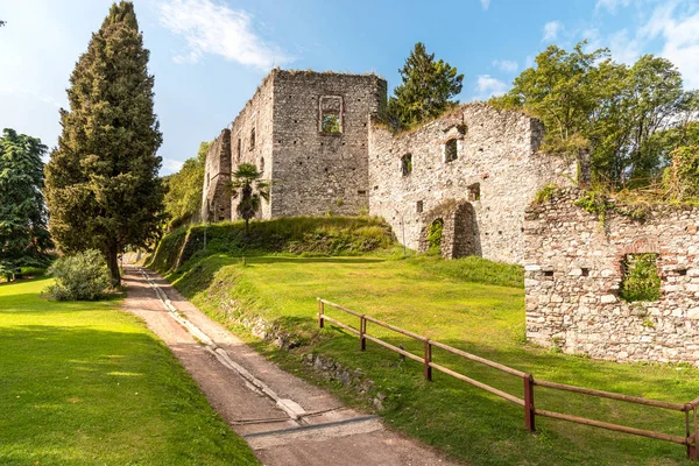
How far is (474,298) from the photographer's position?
610 inches

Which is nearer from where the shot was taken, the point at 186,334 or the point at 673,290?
the point at 673,290

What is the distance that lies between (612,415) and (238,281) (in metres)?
14.4

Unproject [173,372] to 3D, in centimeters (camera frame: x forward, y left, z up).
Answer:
(955, 376, -297)

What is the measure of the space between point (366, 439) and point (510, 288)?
475 inches

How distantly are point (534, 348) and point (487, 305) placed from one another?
353cm

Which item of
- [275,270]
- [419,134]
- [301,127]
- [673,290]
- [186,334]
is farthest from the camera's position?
[301,127]

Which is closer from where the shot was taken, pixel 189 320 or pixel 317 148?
pixel 189 320

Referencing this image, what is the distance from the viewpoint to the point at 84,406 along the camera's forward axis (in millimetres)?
6539

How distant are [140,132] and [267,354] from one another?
17010 millimetres

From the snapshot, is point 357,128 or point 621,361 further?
point 357,128

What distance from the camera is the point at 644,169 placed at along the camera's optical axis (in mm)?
31219

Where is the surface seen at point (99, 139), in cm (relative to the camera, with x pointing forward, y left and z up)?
(2272, 1266, 475)

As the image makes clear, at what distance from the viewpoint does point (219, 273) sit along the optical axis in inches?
825

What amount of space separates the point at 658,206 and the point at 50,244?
37131 mm

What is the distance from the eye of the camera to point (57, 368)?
328 inches

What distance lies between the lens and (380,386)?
885 centimetres

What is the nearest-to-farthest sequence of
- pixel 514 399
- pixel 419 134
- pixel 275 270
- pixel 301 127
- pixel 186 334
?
pixel 514 399 < pixel 186 334 < pixel 275 270 < pixel 419 134 < pixel 301 127

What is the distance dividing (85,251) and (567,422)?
21002 mm

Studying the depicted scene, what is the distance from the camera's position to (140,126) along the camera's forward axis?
2370 centimetres

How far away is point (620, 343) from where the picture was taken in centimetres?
1019

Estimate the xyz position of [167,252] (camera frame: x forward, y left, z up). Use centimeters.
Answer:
(3566, 1450, -153)

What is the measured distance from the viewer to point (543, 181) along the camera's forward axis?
60.2 ft
